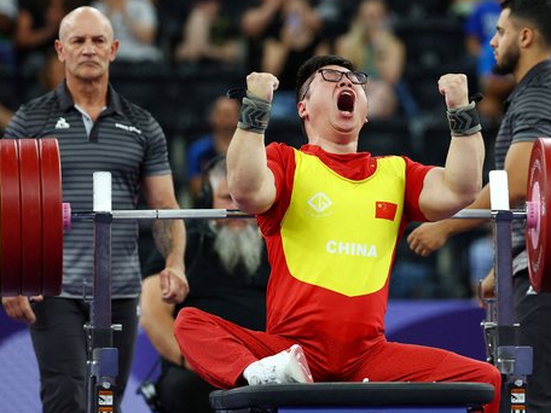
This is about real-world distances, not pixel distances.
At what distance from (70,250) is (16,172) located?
7.49ft

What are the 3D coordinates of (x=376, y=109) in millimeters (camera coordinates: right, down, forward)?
(667, -643, 19309)

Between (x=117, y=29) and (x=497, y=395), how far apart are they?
11.4 metres

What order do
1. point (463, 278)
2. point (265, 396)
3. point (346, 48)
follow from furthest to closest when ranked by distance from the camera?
point (346, 48) → point (463, 278) → point (265, 396)

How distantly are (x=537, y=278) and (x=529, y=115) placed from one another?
144 centimetres

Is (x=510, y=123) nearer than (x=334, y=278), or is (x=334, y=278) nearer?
(x=334, y=278)

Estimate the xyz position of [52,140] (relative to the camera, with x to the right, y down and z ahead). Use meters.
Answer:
(-0.72, -0.21, 9.44)

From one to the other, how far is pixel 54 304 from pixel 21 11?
9.41m

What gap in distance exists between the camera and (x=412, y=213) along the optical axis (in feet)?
31.5

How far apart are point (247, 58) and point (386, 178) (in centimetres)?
1101

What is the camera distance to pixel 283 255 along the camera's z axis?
366 inches

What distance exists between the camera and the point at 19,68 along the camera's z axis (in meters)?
19.8

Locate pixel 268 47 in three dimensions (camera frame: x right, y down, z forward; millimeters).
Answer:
(-45, -1084, 19927)

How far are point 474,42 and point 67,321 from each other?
1006cm

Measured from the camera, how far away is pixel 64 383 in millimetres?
10835

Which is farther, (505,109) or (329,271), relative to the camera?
(505,109)

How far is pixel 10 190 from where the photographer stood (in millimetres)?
9079

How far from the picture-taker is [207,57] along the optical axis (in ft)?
66.5

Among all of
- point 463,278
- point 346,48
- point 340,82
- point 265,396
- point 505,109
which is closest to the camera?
point 265,396

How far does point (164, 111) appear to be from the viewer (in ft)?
63.6

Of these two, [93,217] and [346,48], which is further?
[346,48]

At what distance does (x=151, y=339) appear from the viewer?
41.2ft

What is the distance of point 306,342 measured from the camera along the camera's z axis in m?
9.10
